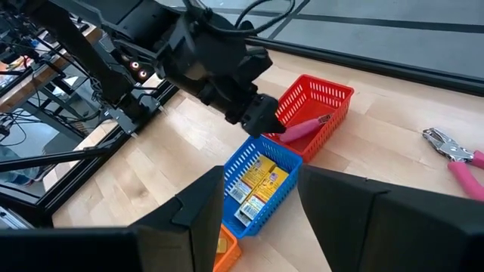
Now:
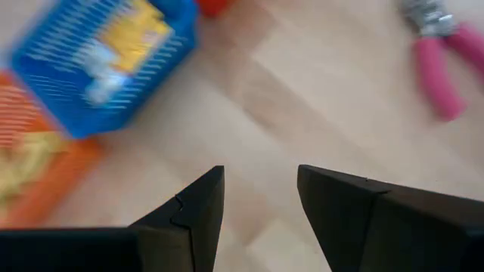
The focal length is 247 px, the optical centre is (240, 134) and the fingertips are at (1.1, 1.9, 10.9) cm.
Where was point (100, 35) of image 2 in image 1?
[243, 176]
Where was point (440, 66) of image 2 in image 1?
[470, 177]
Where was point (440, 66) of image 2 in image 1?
[470, 177]
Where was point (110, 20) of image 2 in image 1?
[249, 168]
